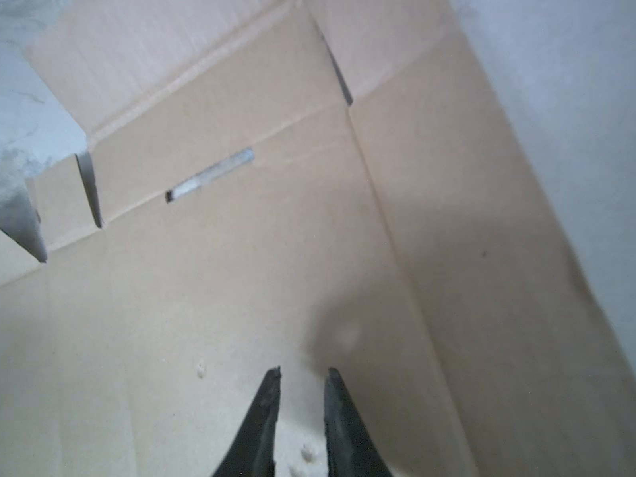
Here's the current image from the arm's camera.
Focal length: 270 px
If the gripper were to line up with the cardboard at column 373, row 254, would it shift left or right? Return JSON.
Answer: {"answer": "right"}
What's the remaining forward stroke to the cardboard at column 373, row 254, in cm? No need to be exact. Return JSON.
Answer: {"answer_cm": 4}
